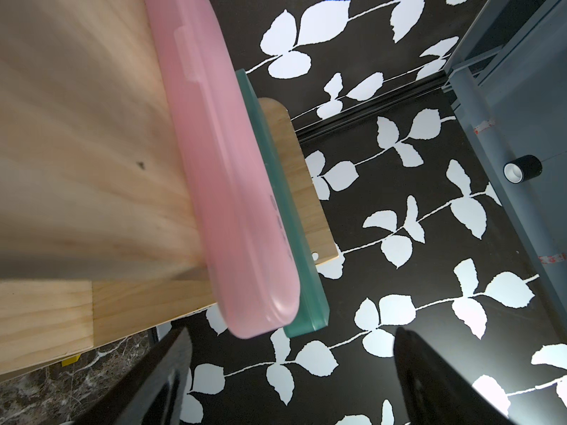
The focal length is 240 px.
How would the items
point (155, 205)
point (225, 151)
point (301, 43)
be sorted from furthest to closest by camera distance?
point (301, 43)
point (225, 151)
point (155, 205)

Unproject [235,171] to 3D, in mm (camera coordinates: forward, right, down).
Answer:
(90, -18, -15)

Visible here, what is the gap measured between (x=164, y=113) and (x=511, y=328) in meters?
0.796

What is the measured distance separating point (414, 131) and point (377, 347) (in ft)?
1.801

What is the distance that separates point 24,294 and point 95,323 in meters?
0.070

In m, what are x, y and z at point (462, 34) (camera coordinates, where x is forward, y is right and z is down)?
(0.518, 0.416, -0.386)

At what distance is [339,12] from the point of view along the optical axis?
1.214 feet

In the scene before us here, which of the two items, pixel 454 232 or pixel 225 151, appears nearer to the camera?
pixel 225 151

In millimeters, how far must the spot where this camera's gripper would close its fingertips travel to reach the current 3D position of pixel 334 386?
634

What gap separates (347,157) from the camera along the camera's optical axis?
67.1cm

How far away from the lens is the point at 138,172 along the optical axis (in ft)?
0.219

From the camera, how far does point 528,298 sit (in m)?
0.543

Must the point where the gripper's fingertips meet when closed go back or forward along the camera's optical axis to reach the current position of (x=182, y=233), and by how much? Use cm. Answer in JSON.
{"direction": "back", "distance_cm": 1.8}

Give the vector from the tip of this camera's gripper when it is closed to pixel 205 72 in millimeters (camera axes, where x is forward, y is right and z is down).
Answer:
(1, -37, -102)

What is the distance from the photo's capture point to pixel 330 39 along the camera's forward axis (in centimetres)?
41.3

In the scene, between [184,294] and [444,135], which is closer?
[184,294]

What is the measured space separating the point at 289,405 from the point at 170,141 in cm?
71.8

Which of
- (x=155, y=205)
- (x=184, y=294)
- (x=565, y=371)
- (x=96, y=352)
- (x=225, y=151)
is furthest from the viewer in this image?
(x=565, y=371)

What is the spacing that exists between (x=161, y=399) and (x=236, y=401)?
709 mm

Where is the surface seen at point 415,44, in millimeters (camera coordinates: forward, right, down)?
(497, 289, -345)

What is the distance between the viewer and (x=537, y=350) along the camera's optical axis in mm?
526

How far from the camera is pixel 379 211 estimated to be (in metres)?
0.635

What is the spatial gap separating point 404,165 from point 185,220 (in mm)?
677

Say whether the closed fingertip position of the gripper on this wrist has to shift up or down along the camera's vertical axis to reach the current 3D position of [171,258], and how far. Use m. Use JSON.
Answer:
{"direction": "up", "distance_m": 0.036}

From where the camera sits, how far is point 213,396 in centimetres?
65.5

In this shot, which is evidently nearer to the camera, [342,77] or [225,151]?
[225,151]

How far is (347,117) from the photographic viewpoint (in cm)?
66.6
